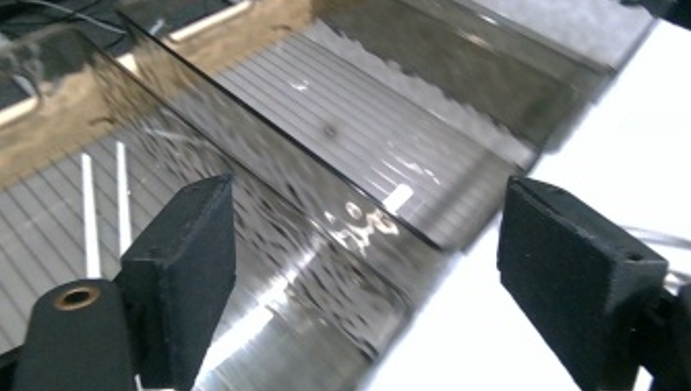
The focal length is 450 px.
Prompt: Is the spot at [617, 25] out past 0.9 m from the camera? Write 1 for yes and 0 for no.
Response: 0

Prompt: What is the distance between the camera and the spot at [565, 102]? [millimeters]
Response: 293 mm

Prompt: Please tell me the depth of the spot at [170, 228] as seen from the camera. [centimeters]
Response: 7.5 cm

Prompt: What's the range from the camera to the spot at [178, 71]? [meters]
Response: 0.264 m

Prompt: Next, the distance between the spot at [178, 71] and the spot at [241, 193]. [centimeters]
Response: 9.2 cm

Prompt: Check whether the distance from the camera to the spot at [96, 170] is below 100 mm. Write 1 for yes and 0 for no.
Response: 0

